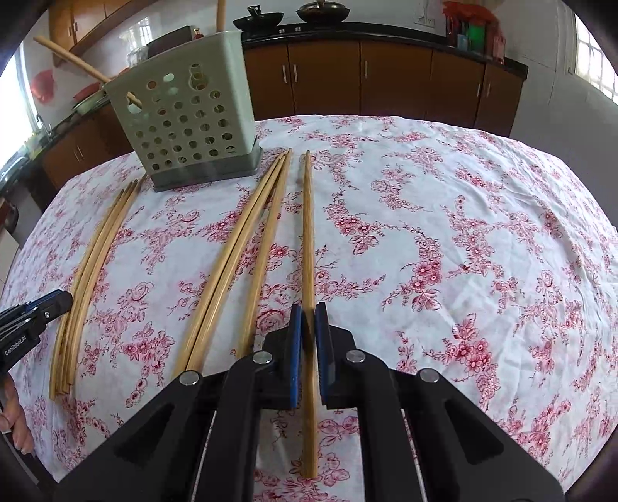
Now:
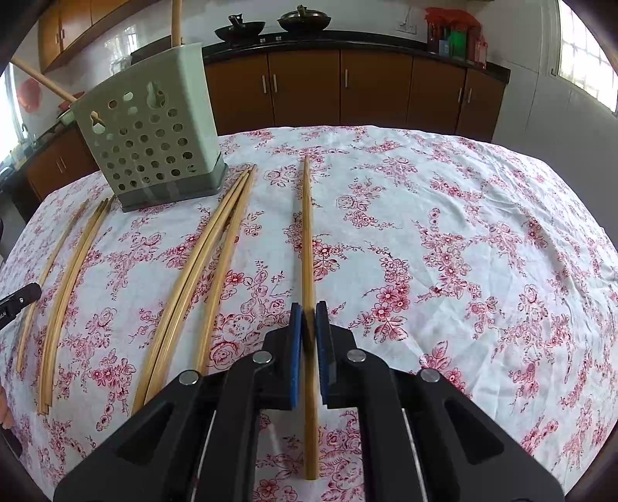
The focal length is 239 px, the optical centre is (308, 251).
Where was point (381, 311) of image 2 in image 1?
[417, 283]
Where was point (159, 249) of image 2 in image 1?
[198, 225]
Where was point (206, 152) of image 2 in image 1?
[246, 134]
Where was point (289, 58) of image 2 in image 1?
[309, 49]
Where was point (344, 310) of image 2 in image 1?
[385, 281]
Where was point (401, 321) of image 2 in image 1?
[435, 293]
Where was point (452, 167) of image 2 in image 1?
[475, 159]
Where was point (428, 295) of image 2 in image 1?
[457, 272]
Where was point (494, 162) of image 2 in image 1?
[513, 156]
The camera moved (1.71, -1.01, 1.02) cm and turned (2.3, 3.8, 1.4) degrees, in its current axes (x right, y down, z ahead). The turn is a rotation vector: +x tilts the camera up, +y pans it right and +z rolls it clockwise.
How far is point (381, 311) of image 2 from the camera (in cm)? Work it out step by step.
Same point in image 1: (417, 283)
Lens distortion: too large to triangulate
Estimated depth ~ 12.7 cm
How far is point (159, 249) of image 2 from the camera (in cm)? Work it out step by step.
Same point in image 1: (198, 225)
Lens distortion: too large to triangulate
Estimated depth ~ 16.3 cm
